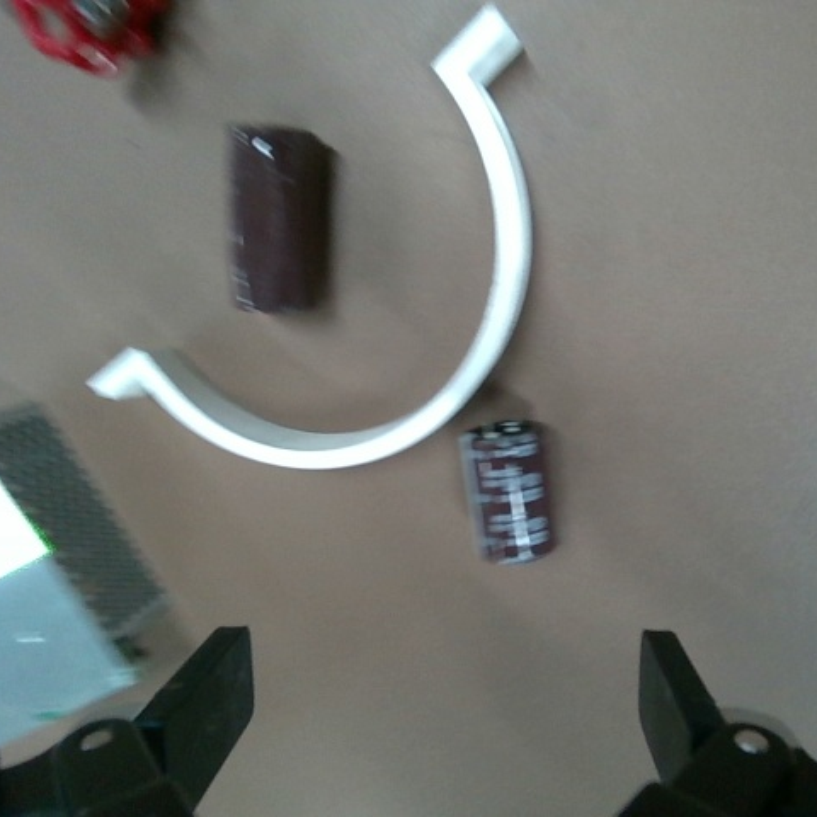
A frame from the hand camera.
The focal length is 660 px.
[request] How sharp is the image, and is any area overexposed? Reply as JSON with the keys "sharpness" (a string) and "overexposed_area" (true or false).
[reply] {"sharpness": "somewhat blurry", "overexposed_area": true}
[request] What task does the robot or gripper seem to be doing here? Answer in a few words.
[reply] Possibly preparing to pick up an object
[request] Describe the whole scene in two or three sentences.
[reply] A camera looks down at a brownish surface, with two black gripper fingers at the bottom corners. A white curved piece with bent ends lies near two dark brown objects, one of which is a cylinder with pale printed markings. Part of a red, wheel-like handle shows at the top left, and a grey textured item beside a pale, shiny panel sits at the left edge.
[request] How far should the end effector advance along its axis to be level with the dark brown block at <278, 218>? Reply in plain English.
[reply] About 69mm.
[request] How far must the end effector travel sideways and vertically to aim directly at the dark brown block at <278, 218>? Reply in plain English.
[reply] About 60mm left and 123mm up.
[request] How far apart are the jaw tips and the red valve at <82, 26>? Reply in plain English.
[reply] About 224mm from the red valve at <82, 26>.
